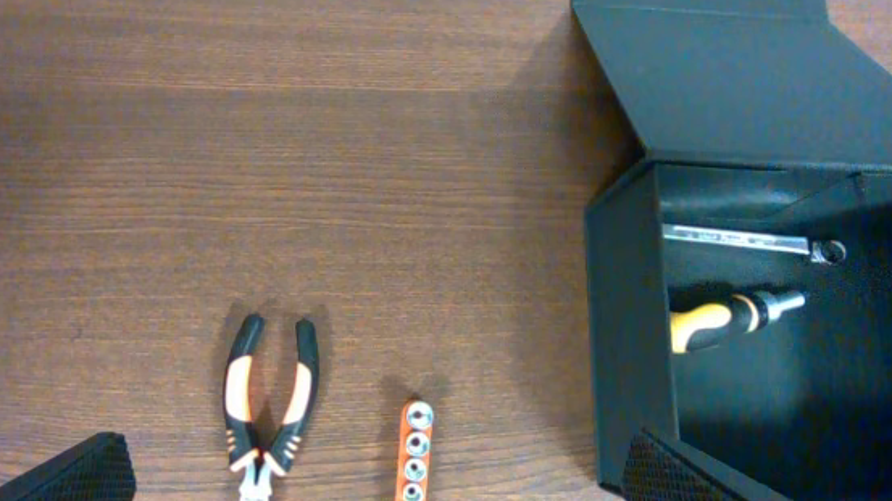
[request] From the camera's view, the socket strip near (x=418, y=416) is on which side of the pliers near (x=263, y=463): right or left?
1. left 2. right
[reply] 2. right
[request] If the camera pans right, will the pliers near (x=263, y=463) drift toward the middle of the frame?
1. yes 2. no
[reply] 2. no
